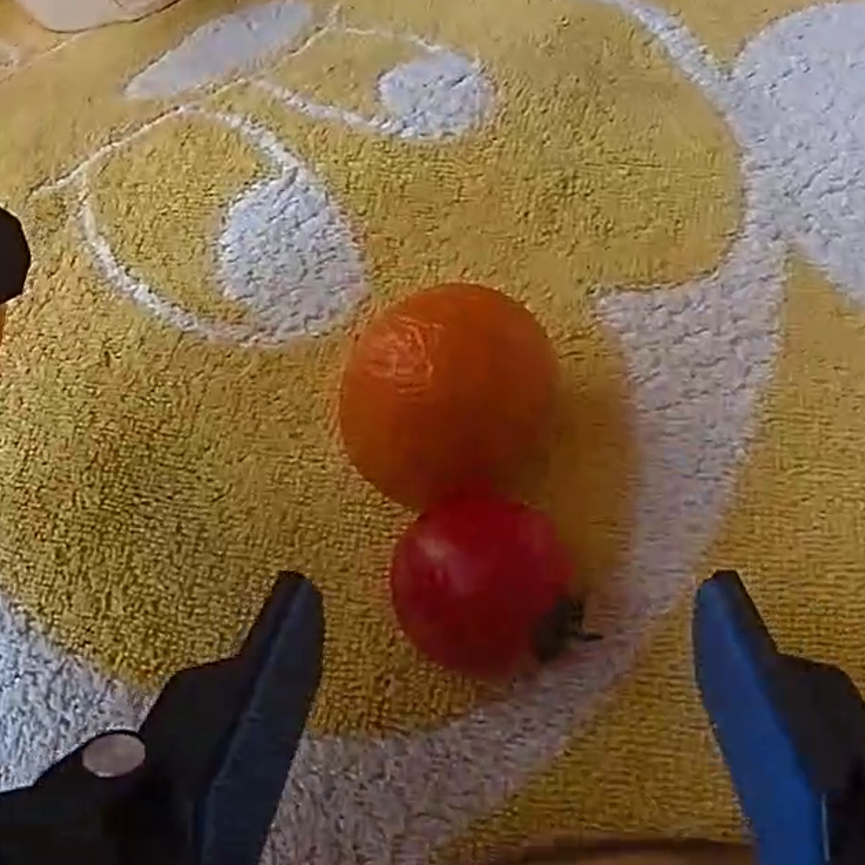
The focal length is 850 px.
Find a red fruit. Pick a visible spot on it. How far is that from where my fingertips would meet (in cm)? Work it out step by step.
Where the fingertips would meet: pixel (506, 613), depth ≈ 12.9 cm
Red fruit: pixel (483, 593), depth ≈ 12.2 cm
Forward = object depth − fingertip depth = 12.2 − 12.9 = -0.7 cm
Right of the fingertips ≈ -0.3 cm
Down from the fingertips ≈ -0.5 cm
Total distance = √(forward² + right² + down²) = √((-0.7)² + (-0.3)² + (-0.5)²) = 0.9 cm
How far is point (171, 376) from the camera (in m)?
0.182
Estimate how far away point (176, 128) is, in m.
0.231
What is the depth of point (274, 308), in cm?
19.0
